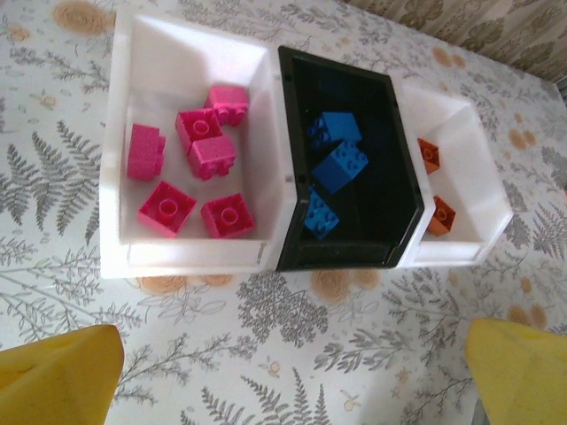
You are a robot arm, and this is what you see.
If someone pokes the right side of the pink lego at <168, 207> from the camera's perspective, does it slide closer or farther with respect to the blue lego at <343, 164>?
farther
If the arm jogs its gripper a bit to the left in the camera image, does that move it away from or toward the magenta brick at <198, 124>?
toward
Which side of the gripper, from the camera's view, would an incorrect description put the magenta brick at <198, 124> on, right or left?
right
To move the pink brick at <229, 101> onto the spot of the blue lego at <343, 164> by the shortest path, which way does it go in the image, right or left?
right
